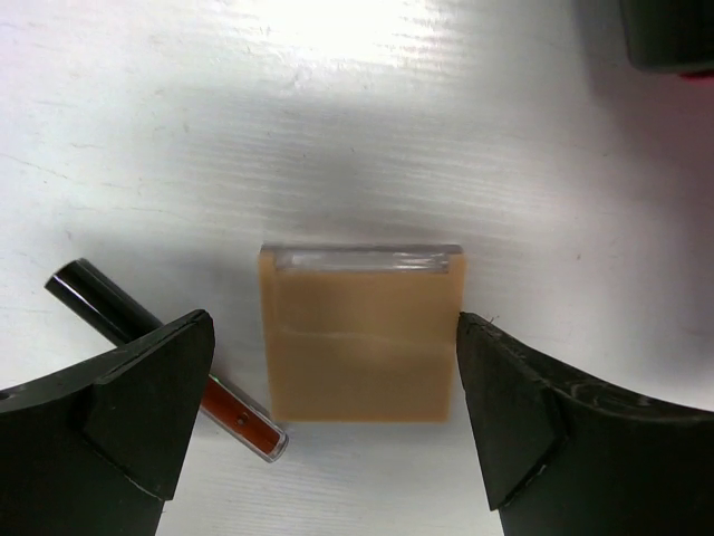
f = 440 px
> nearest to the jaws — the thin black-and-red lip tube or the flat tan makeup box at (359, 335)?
The flat tan makeup box is nearest.
